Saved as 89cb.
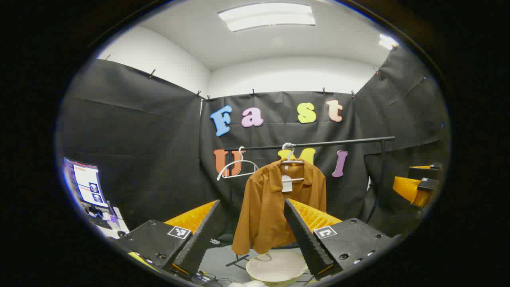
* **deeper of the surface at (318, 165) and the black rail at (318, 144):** surface at (318, 165)
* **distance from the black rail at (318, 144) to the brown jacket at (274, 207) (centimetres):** 36.4
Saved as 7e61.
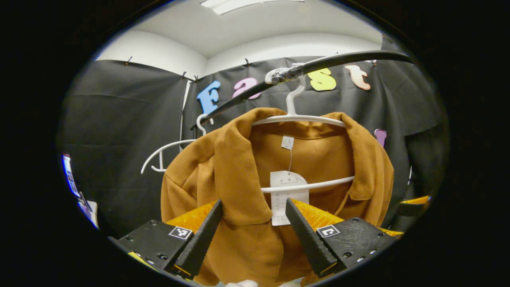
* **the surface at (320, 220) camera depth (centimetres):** 7.6
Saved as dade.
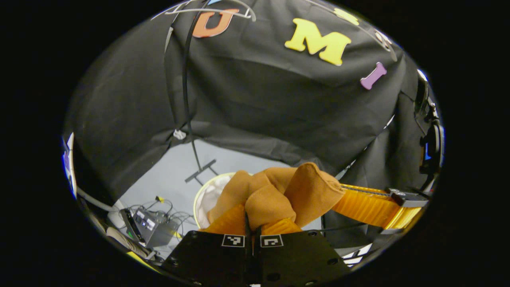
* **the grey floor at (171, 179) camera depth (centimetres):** 68.1
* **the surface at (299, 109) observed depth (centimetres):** 71.6
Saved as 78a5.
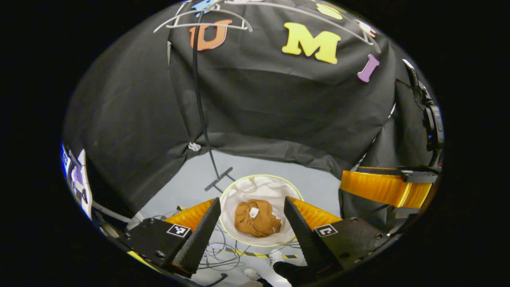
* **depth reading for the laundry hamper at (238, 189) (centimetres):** 47.6
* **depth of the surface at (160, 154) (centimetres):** 77.7
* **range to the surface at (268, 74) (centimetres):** 61.1
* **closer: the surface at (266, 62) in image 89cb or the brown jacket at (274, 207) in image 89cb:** brown jacket at (274, 207) in image 89cb
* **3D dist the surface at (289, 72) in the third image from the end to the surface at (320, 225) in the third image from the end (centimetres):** 19.6
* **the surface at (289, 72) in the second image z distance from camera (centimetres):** 14.3
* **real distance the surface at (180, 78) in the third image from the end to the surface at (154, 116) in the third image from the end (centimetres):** 49.9
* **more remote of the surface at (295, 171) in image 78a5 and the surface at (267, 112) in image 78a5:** surface at (295, 171) in image 78a5
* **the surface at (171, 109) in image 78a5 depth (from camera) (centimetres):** 74.1
